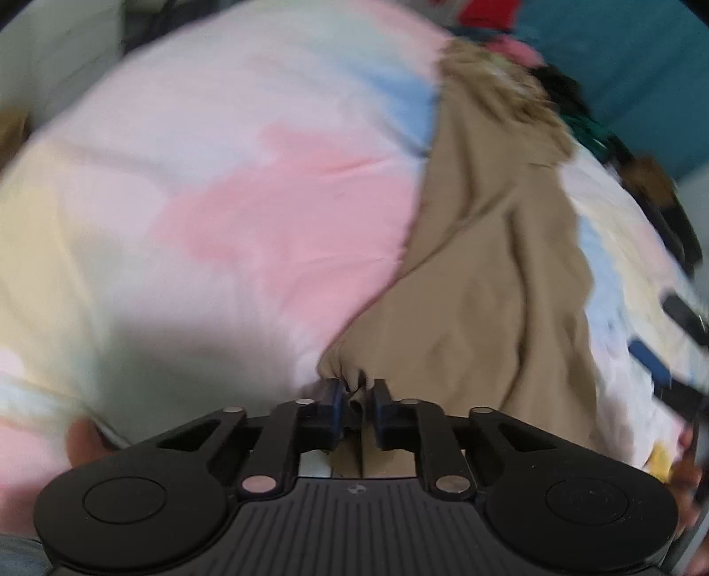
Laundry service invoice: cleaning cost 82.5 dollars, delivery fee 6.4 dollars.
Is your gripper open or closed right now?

Almost closed.

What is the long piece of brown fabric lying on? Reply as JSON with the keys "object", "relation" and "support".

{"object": "brown fabric", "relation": "on", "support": "pastel bedding"}

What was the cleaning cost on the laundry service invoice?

82.5 dollars

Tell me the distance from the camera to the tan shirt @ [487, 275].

0.220 m

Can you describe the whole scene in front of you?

A long piece of tan cloth is stretched over a soft surface covered in pastel pink, blue, yellow and white fabric. My black gripper is at the bottom of the view, by the near end of the cloth. Blurry dark, red and green items lie near the far end, and part of another dark device and a hand show at the right edge.

